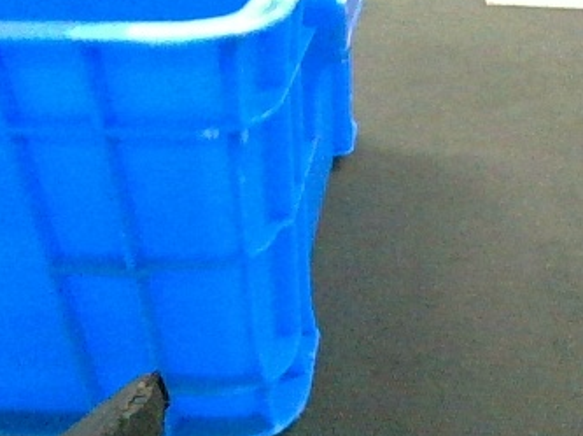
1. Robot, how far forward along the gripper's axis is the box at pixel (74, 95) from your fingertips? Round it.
About 11 cm.
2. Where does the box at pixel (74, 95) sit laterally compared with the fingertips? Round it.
9 cm to the left.
